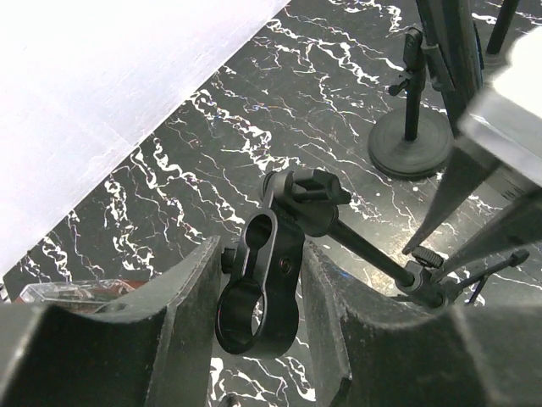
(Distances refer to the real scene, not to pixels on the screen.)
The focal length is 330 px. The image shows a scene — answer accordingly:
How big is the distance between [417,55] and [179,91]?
17.89 inches

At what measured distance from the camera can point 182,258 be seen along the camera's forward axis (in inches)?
20.52

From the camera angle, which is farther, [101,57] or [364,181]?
[101,57]

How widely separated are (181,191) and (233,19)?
0.343m

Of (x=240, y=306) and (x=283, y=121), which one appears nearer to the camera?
(x=240, y=306)

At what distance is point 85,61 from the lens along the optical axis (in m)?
0.510

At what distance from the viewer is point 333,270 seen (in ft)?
0.345

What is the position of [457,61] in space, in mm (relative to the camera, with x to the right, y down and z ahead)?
(165, -123, 280)

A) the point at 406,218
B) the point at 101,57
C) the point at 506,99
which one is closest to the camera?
the point at 506,99

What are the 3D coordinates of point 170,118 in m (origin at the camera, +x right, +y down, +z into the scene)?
(-0.185, -0.173, 0.652)

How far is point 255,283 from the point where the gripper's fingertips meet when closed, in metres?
0.021

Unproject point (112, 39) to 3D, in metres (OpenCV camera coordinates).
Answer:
(-0.240, -0.262, 0.516)

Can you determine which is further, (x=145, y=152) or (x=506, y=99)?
(x=145, y=152)

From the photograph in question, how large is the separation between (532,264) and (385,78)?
1.096 ft

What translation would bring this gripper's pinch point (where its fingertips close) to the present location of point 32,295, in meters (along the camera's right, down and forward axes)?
(-0.232, 0.072, 0.181)

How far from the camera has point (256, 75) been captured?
62.5cm

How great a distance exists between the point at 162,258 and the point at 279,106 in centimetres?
32.3

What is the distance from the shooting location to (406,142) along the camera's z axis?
0.460 meters

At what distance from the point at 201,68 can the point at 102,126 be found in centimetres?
21.7

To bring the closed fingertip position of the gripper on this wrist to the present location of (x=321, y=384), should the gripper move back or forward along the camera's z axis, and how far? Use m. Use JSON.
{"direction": "back", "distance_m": 0.060}

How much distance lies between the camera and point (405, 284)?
0.776 feet

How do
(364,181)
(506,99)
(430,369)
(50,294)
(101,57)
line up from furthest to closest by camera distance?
(101,57)
(364,181)
(50,294)
(506,99)
(430,369)

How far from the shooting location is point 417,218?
17.05 inches

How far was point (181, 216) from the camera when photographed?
21.73 inches

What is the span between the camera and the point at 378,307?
74 millimetres

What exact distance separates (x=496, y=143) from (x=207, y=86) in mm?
607

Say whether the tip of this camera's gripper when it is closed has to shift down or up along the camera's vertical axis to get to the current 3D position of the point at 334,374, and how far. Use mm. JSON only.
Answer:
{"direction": "down", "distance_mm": 19}
